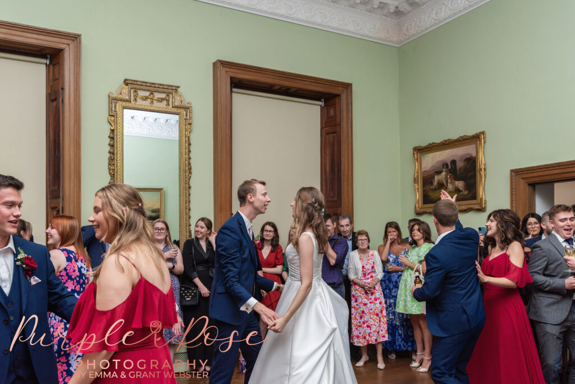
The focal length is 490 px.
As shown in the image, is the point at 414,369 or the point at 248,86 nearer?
the point at 414,369

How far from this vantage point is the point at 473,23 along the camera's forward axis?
25.2ft

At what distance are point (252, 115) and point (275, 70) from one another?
2.64 feet

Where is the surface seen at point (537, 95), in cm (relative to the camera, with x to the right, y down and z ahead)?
(342, -133, 673)

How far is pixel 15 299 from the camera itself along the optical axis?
252 centimetres

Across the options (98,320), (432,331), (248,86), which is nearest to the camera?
(98,320)

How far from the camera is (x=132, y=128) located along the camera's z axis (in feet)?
22.1

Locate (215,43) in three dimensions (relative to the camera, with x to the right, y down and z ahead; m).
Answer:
(-1.08, -2.24, 7.41)

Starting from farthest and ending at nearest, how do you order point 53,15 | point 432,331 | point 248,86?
point 248,86 → point 53,15 → point 432,331

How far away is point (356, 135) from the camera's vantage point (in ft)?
28.2

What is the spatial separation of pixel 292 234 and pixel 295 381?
1.35 metres

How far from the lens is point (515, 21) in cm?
707

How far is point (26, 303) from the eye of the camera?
2.56 meters

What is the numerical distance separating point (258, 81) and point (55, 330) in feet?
16.1

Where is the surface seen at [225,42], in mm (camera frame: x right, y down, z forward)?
(-945, -2270, 7488)

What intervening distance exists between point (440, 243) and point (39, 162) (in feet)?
17.1

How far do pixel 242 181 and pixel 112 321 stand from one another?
5708mm

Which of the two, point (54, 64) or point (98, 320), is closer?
point (98, 320)

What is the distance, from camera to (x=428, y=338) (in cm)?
654

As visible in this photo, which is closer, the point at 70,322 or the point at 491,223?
the point at 70,322

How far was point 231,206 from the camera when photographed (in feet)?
23.9

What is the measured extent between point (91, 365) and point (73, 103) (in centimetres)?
496

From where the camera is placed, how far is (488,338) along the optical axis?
14.8 feet
